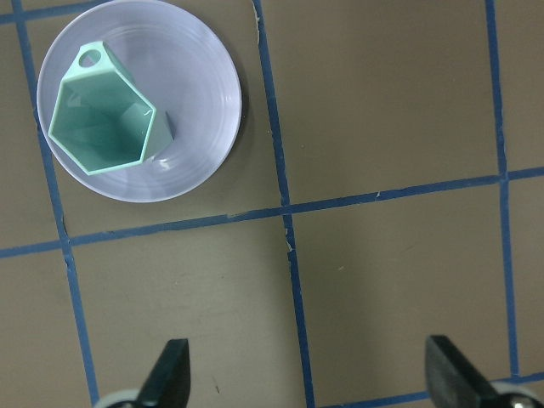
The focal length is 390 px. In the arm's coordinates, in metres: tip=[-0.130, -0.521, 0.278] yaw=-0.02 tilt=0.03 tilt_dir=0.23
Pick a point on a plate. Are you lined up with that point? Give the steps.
Plate: pixel (180, 65)
Going straight down, the gripper lands at: (277, 231)
Error right in the image ≈ -0.103 m
Error up in the image ≈ 0.181 m
Image right, in the arm's axes = (cos(yaw), sin(yaw)) = (cos(-0.02), sin(-0.02)) = (1.000, -0.020)
Image up, in the arm's axes = (-sin(yaw), cos(yaw)) = (0.020, 1.000)
Move = error right · image right + error up · image up = -0.103 · (1.000, -0.020) + 0.181 · (0.020, 1.000) = (-0.099, 0.183) m
Target = tip + move = (-0.130, -0.521) + (-0.099, 0.183) = (-0.229, -0.338) m
Length of the move = √((-0.099)² + 0.183²) = 0.208 m
Lined up (within 0.02 m)? 0.208 ≥ 0.02, so no
